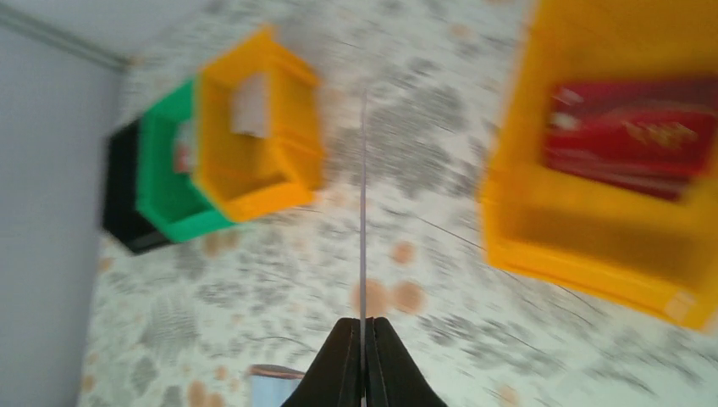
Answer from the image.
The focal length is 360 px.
1. Which has more distance from the camera: the point at (290, 370) or the point at (519, 320)?
The point at (290, 370)
2. Which has more distance from the camera: the point at (626, 158) or the point at (41, 296)?
The point at (41, 296)
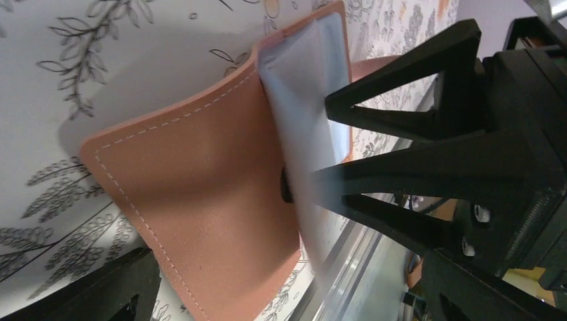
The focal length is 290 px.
3. Which has more distance from the camera: the point at (287, 139) or the point at (72, 266)?
The point at (287, 139)
4. Which has more distance from the camera: the point at (39, 43) or the point at (190, 295)?
The point at (190, 295)
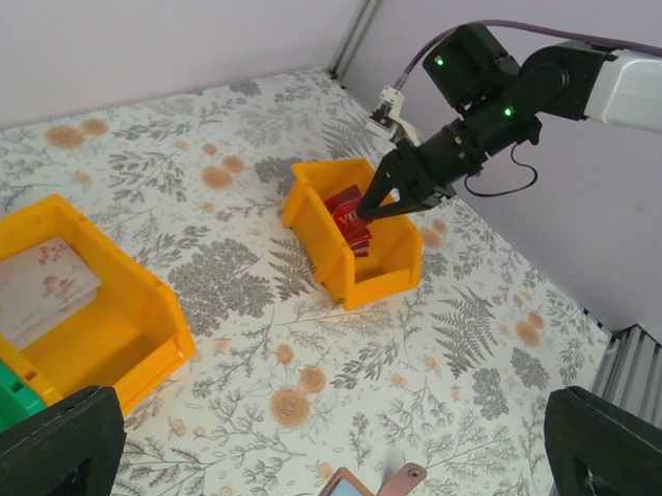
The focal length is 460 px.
5. Which has more distance from the camera: the point at (106, 39) or the point at (2, 273)?
The point at (106, 39)
6. Which has more distance from the camera: the point at (2, 241) or the point at (174, 103)?
The point at (174, 103)
